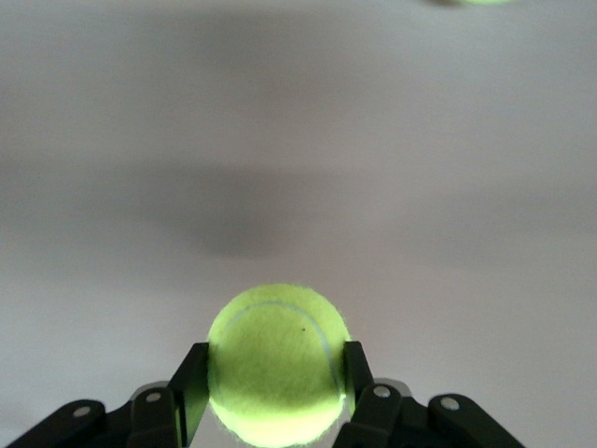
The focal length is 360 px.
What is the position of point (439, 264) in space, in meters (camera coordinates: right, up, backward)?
(0.123, -0.035, -0.318)

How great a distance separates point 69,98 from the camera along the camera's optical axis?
273mm

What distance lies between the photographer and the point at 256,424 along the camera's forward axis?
0.429ft

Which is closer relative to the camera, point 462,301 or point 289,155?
point 289,155

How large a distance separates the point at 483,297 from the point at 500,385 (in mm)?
133

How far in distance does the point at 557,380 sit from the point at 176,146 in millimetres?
445

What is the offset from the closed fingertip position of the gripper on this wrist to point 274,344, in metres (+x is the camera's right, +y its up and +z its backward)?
(0.001, 0.015, 0.029)

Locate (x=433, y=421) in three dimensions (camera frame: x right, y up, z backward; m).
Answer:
(0.038, -0.057, -0.104)

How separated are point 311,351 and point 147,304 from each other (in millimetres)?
296

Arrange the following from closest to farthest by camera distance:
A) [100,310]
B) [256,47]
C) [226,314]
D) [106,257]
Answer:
[226,314] → [256,47] → [106,257] → [100,310]

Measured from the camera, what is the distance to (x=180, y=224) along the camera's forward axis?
324 mm

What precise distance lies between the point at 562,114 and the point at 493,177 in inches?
2.30

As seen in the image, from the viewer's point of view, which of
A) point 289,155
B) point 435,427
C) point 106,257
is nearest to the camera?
point 435,427

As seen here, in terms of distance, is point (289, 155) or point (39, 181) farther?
point (39, 181)

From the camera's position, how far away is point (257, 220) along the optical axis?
1.028 feet

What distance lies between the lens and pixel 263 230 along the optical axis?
318 millimetres

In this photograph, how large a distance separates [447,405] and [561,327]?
0.318m

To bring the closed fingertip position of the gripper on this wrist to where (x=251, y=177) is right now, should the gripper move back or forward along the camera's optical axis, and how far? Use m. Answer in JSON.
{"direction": "forward", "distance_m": 0.129}

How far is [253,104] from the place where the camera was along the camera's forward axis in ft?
0.861

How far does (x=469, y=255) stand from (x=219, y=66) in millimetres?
251

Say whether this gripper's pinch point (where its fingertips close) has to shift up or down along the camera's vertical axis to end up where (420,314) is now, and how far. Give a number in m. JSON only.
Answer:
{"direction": "down", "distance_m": 0.026}

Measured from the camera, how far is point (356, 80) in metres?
0.248

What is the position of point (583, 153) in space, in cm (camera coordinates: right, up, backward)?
(20.3, 5.2, -25.7)

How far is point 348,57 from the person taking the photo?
240 millimetres

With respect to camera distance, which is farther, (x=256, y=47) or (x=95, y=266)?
(x=95, y=266)

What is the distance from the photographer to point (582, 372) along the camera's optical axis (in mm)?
370

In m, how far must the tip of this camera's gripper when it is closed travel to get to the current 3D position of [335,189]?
0.160
